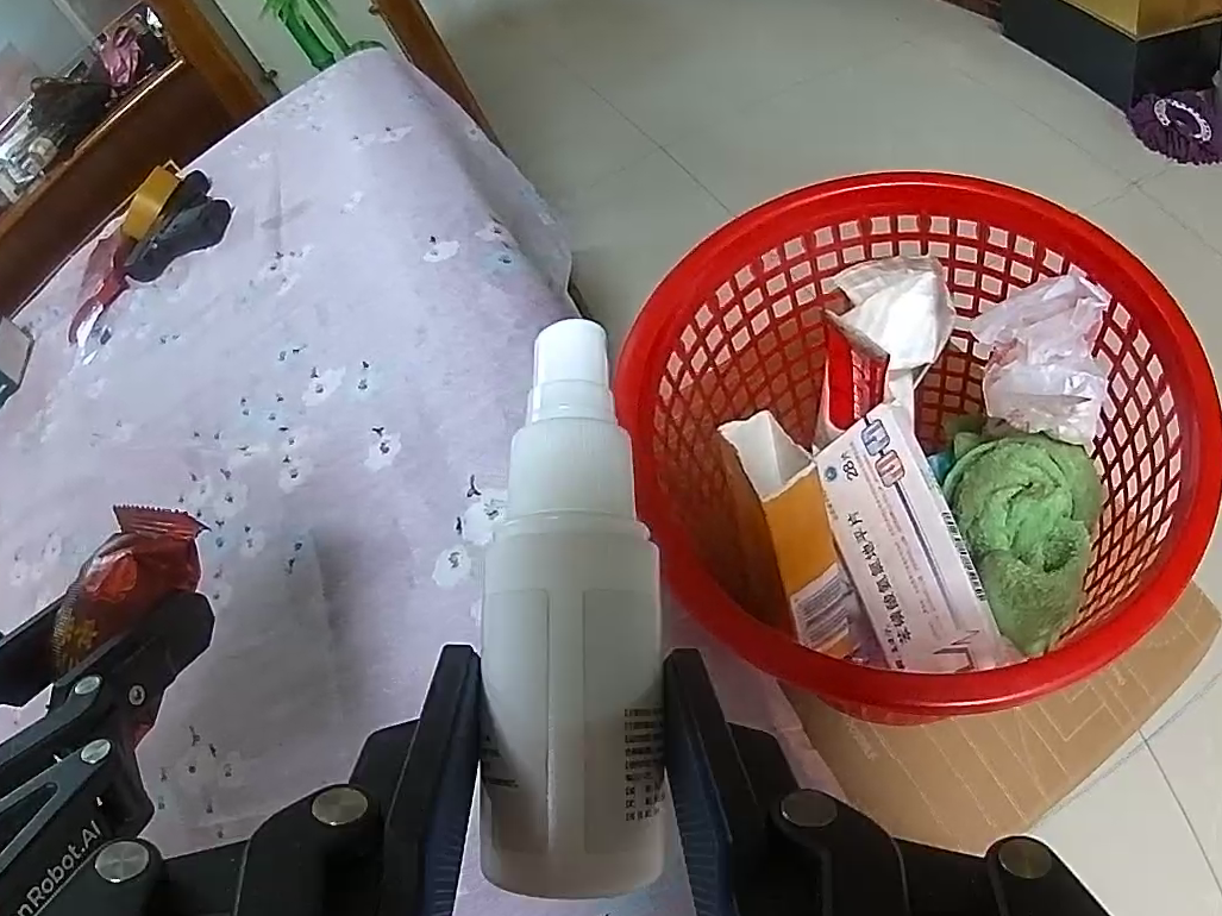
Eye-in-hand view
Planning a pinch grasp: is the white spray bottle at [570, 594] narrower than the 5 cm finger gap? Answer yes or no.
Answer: Yes.
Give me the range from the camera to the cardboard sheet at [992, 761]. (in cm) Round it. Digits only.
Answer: 29
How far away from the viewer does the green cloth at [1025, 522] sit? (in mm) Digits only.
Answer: 231
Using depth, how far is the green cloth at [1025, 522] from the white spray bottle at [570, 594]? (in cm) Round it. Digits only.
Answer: 21
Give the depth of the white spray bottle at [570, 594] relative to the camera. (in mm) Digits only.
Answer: 106
